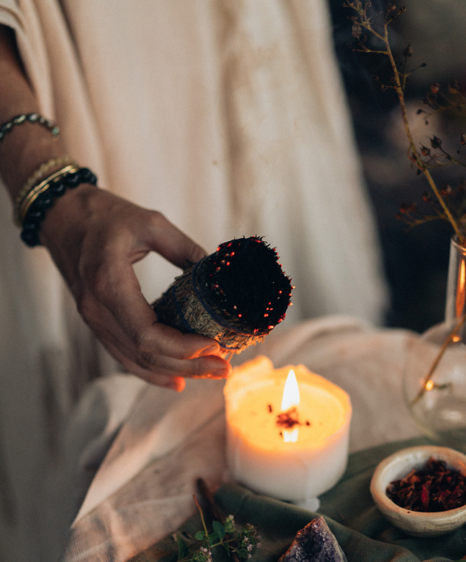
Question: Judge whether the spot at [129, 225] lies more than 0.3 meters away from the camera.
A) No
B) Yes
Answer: B

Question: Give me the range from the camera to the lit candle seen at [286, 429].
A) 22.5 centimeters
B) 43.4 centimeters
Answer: B

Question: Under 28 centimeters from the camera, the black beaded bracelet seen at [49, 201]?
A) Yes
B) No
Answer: B

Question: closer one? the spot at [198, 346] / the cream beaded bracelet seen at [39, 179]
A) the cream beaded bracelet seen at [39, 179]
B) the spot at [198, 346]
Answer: B

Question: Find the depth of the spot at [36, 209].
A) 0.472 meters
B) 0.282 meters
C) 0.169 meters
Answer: A

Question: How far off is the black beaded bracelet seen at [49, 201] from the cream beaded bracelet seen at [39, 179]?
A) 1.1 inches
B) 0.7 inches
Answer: B

